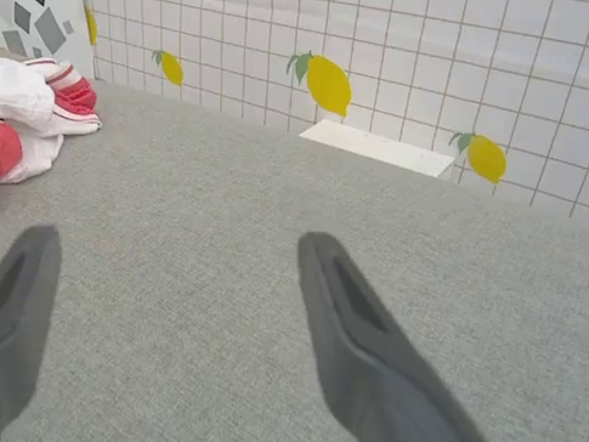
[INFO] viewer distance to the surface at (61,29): 128.4 centimetres.
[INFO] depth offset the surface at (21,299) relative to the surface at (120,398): -15.2 centimetres.
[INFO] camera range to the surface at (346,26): 94.3 centimetres.
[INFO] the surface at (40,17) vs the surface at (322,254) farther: The surface at (40,17).
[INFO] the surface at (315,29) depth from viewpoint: 96.9 centimetres.
